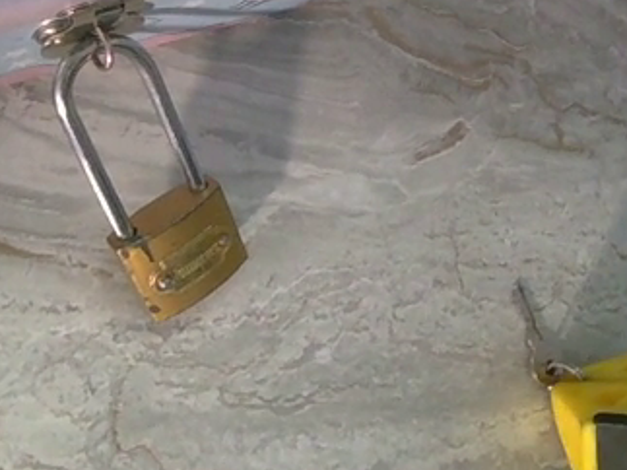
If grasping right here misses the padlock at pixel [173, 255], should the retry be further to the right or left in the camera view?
left
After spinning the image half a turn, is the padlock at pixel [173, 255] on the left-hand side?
no
